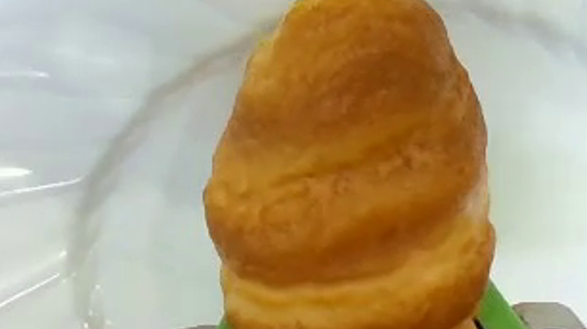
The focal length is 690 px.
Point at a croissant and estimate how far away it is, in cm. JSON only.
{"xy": [352, 224], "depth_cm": 10.0}
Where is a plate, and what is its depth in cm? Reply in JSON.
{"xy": [77, 52], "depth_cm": 11.8}
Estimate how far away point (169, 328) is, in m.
0.15
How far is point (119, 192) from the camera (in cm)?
13.5
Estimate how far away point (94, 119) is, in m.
0.13
